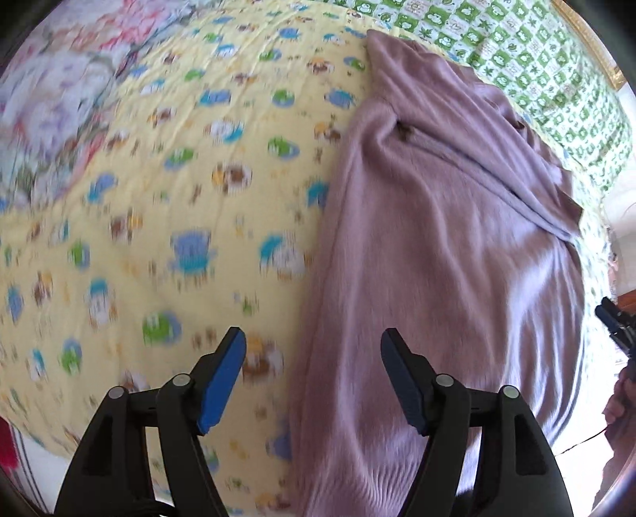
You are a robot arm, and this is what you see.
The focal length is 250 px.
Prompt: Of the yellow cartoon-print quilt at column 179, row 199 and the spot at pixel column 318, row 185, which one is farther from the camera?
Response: My answer is the spot at pixel column 318, row 185.

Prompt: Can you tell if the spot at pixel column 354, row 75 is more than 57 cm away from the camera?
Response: Nope

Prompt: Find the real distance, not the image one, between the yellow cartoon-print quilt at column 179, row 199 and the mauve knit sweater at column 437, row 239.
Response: Looks like 19.9 cm.

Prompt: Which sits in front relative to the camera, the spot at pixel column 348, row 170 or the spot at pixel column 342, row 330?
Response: The spot at pixel column 342, row 330 is in front.

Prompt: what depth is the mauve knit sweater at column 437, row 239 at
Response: It's 17.3 cm away.

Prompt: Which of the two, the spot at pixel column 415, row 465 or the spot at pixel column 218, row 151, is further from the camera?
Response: My answer is the spot at pixel column 218, row 151.

